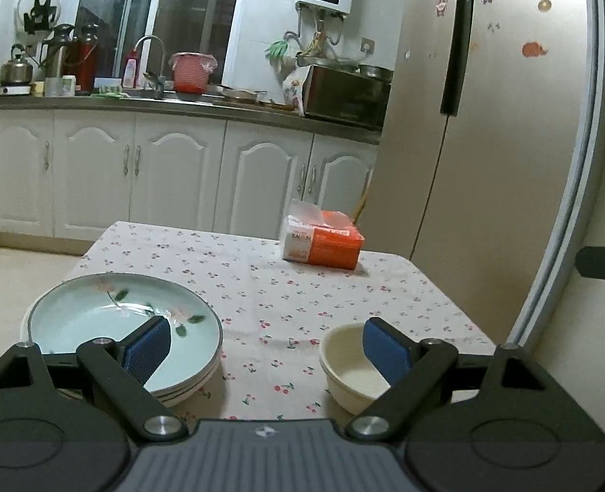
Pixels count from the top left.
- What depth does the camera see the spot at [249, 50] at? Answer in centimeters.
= 173
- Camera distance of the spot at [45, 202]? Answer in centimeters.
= 127
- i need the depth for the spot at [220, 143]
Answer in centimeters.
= 140
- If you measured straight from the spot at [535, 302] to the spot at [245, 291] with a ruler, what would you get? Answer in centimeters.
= 40
